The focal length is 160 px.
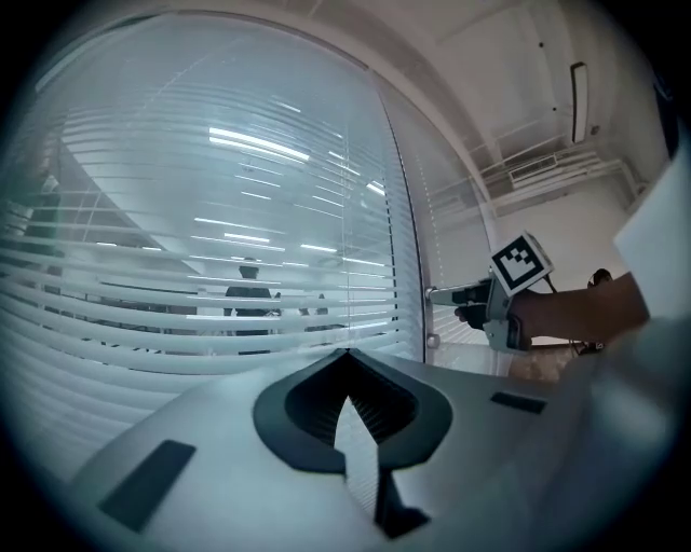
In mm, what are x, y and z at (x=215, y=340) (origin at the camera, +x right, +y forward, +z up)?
(-119, 118, -61)

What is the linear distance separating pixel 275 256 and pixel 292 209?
60mm

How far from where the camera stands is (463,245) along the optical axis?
545 millimetres

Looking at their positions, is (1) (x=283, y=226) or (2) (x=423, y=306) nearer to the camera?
(1) (x=283, y=226)

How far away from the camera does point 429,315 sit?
298 mm

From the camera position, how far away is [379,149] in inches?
12.44

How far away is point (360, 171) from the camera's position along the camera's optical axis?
26.0 centimetres

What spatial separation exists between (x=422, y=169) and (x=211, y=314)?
62.9cm

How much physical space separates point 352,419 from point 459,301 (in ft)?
0.771

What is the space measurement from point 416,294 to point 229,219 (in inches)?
12.07

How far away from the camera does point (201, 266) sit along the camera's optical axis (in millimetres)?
121

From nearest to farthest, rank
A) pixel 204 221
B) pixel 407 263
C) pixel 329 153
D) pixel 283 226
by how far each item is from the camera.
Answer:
1. pixel 204 221
2. pixel 283 226
3. pixel 329 153
4. pixel 407 263

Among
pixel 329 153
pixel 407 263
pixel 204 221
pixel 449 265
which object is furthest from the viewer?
pixel 449 265

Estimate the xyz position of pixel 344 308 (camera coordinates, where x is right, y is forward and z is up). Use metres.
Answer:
(-0.002, 0.206, -0.046)

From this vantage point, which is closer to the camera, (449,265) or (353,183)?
(353,183)

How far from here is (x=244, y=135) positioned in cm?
15.3

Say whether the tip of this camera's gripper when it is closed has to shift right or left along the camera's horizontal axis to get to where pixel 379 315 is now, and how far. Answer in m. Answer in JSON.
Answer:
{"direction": "right", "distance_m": 0.041}

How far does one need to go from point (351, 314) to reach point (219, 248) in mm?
169

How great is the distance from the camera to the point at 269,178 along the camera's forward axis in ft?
0.552

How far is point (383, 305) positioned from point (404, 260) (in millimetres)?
98

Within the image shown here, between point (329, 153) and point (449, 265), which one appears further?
point (449, 265)

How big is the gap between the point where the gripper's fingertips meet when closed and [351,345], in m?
0.098

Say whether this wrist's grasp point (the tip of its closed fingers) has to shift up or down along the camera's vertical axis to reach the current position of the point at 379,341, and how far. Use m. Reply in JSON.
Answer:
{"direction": "down", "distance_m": 0.047}

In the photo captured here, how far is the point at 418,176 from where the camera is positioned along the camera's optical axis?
41.2cm

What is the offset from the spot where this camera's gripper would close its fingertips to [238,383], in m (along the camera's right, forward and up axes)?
(-0.108, 0.008, -0.049)

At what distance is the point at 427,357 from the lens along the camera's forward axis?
0.917ft

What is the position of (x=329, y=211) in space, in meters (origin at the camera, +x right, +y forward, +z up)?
(-0.022, 0.211, 0.084)
